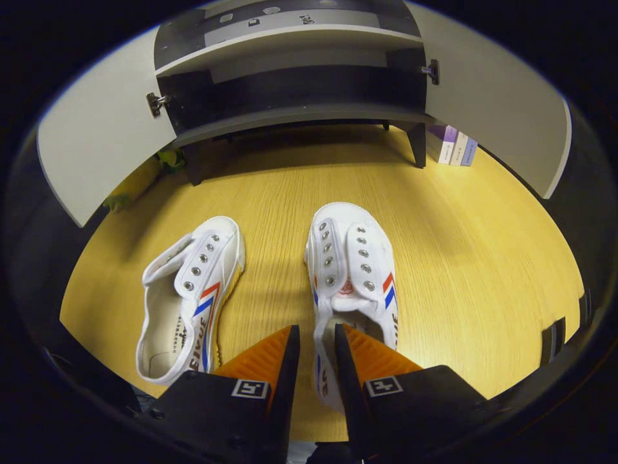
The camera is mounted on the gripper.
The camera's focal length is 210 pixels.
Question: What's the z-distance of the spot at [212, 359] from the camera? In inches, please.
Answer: 5.7 in

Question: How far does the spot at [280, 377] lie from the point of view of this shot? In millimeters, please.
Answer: 78 mm

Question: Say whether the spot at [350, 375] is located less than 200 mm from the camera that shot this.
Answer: yes

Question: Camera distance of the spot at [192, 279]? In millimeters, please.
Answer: 161 mm

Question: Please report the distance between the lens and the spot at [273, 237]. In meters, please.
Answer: 0.263 m

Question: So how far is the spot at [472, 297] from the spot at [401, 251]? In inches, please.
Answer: 4.5 in

